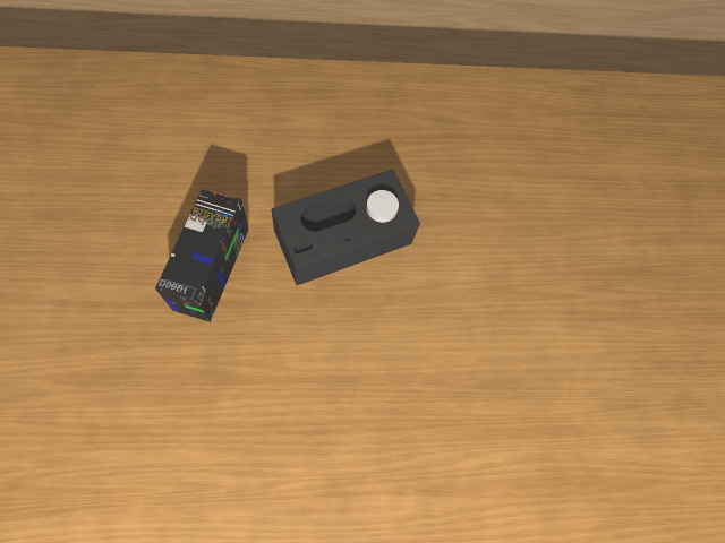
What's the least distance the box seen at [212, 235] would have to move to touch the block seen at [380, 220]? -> About 1.3 in
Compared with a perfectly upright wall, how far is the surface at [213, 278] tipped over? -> About 1°
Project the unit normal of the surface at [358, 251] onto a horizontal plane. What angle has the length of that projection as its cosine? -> About 0°
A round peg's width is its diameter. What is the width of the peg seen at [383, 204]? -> About 1.5 in
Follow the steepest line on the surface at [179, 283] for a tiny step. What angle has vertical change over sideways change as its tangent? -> About 0°
